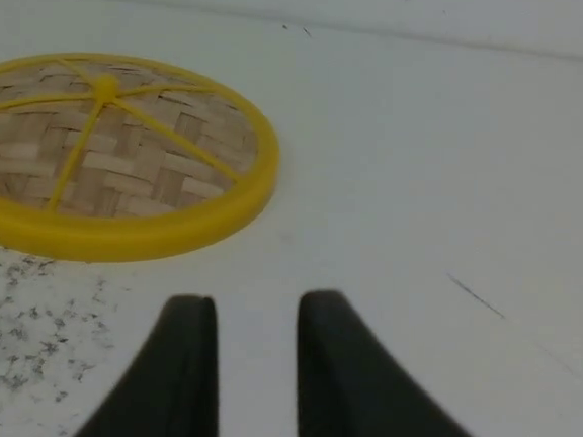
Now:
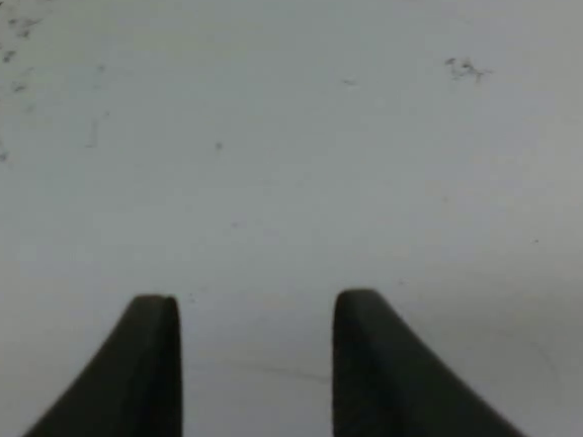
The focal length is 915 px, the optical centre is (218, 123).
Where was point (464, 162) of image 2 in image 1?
out of view
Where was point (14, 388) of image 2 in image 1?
out of view
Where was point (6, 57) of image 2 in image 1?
[58, 396]
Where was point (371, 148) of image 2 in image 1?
out of view
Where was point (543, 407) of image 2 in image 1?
out of view
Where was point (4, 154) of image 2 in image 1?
out of view
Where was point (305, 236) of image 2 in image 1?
out of view
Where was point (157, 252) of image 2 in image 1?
out of view
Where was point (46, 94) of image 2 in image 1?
out of view
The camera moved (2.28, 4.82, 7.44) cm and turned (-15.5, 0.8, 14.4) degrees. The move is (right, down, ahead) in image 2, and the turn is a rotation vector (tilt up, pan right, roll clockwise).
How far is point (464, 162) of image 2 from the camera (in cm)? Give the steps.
Same point in image 1: out of view, so can't triangulate
Depth ~ 28.6 cm
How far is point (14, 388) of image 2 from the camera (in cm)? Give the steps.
Same point in image 1: out of view, so can't triangulate
Depth ~ 24.4 cm
